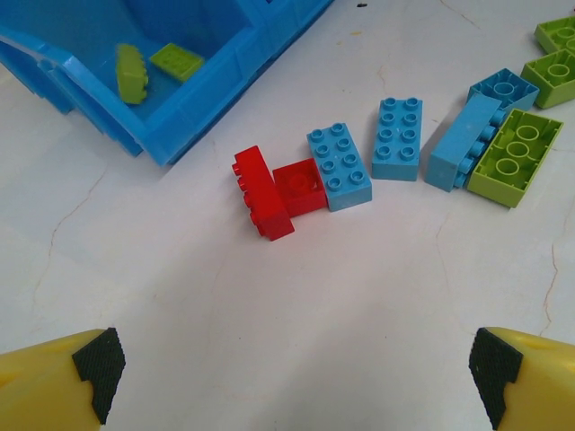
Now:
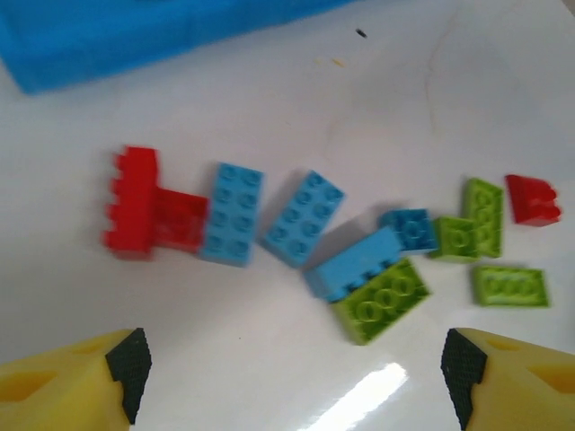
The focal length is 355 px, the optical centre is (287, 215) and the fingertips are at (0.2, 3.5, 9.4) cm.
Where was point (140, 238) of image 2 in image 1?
[275, 206]
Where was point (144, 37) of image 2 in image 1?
[213, 84]
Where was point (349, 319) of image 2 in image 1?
[493, 179]
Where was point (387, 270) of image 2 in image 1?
[502, 127]
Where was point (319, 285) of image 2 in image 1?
[442, 167]
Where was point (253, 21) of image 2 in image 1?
[278, 40]
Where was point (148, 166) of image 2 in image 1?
[257, 158]
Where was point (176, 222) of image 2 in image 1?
[297, 186]
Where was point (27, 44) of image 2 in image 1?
[149, 123]
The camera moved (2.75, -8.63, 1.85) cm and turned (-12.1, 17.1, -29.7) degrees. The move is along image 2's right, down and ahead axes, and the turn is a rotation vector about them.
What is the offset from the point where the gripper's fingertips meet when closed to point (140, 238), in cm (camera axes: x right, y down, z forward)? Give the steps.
Same point in image 1: (275, 206)
Lens distortion: small
With the camera's turn undone = (275, 206) rotated by (12.1, -17.1, 29.7) degrees = (194, 96)
Parallax in y = 96 - 238 = -142 px
Pixels from centre = 96 - 215 = -119 px
Depth = (focal length * move down - pixels from centre * move ahead) / parallax = (355 * (-8.63) - (-119) * 1.85) / (-142) = (-3063.65 - (-220.15)) / (-142) = -2843.5 / (-142) = 20.0 cm
Right of the camera = (x - centre x) * depth / focal length = (140 - 287) * 20.0 / 355 = -8.3 cm
Down from the camera = (y - centre y) * depth / focal length = (238 - 215) * 20.0 / 355 = 1.3 cm
From the fingertips = (right, down, depth) - fingertips = (-8.3, 1.3, 20.0) - (0.2, 3.5, 9.4) = (-8.5, -2.2, 10.6) cm
Between the fingers? no
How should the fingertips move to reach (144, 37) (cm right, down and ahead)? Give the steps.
Same point in image 1: (213, 84)
Lens distortion: small
With the camera's turn undone = (213, 84) rotated by (12.1, -17.1, 29.7) degrees = (197, -79)
Parallax in y = -79 - 37 = -116 px
Pixels from centre = -79 - 215 = -294 px
Depth = (focal length * move down - pixels from centre * move ahead) / parallax = (355 * (-8.63) - (-294) * 1.85) / (-116) = (-3063.65 - (-543.9)) / (-116) = -2519.75 / (-116) = 21.7 cm
Right of the camera: about -8.9 cm
Down from the camera: about -11.0 cm
From the fingertips = (right, down, depth) - fingertips = (-8.9, -11.0, 21.7) - (0.2, 3.5, 9.4) = (-9.1, -14.5, 12.3) cm
Between the fingers? no
